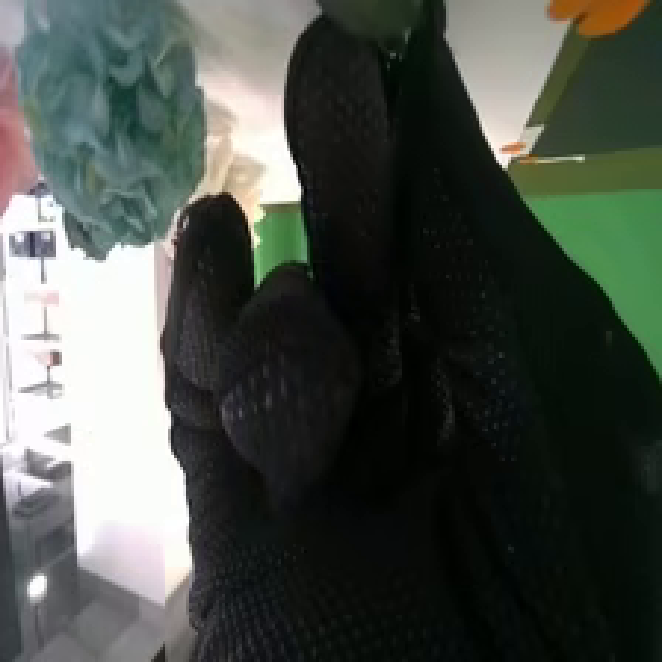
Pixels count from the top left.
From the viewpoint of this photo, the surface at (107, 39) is 7.4 cm away.
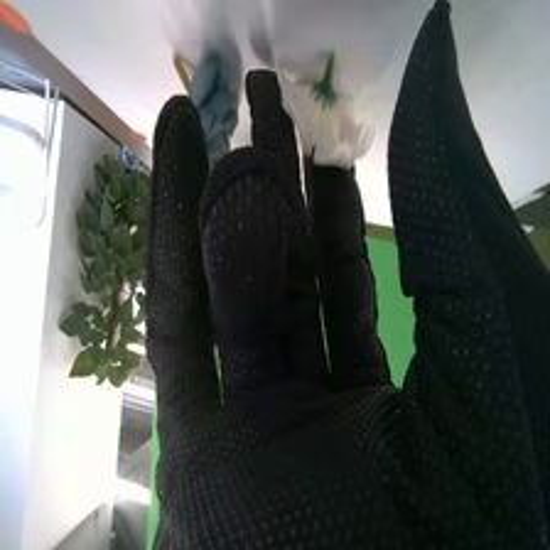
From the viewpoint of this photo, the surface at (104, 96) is 18.1 cm away.
